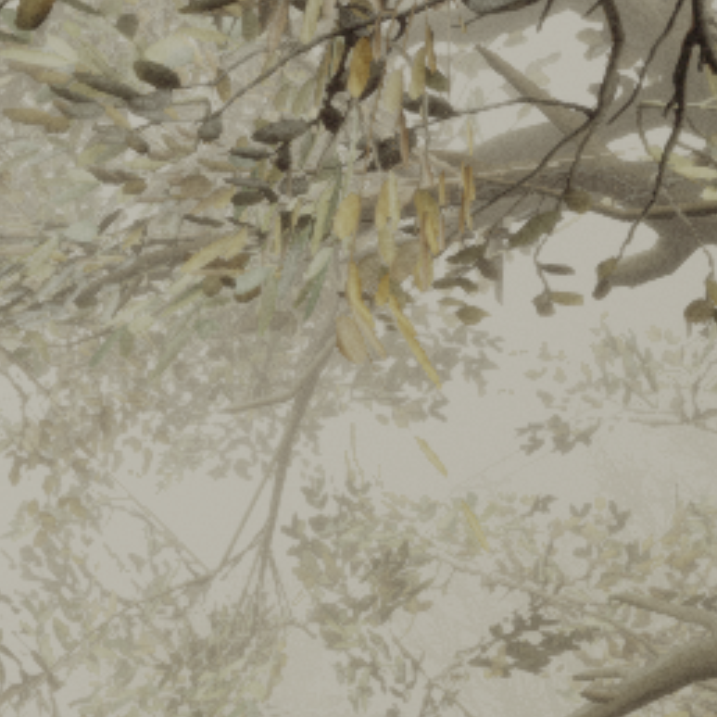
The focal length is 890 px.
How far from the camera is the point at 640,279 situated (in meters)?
4.72

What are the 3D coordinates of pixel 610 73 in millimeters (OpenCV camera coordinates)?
(546, -639, 2199)

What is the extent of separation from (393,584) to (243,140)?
4797 millimetres

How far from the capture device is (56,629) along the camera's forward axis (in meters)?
6.59

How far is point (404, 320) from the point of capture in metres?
1.67

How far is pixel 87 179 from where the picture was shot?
3.39 meters

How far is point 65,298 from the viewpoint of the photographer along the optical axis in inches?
179

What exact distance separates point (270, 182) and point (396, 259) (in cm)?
69

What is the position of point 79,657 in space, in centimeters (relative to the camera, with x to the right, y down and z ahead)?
(-223, 236, 659)

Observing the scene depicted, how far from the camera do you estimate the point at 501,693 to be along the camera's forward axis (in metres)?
22.9

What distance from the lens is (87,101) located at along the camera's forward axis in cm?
231

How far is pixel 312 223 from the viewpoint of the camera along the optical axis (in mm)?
2818

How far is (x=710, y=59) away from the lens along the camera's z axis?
2.11 m
